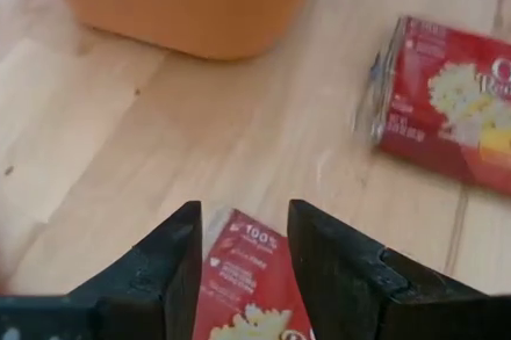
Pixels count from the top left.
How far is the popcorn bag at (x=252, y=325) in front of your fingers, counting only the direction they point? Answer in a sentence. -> Along the gripper's pointing direction, the popcorn bag at (x=252, y=325) lies ahead of the fingertips by 0.028 m.
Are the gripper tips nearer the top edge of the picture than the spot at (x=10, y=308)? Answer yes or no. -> Yes.
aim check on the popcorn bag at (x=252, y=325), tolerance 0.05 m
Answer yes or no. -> no
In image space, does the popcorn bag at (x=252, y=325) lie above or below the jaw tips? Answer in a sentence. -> In the image, the popcorn bag at (x=252, y=325) is below the jaw tips.
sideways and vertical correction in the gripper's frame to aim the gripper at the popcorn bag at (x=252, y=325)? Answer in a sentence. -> In the gripper's own frame, pointing the fingers straight at the popcorn bag at (x=252, y=325) calls for a shift of 0.008 m right and 0.067 m down.
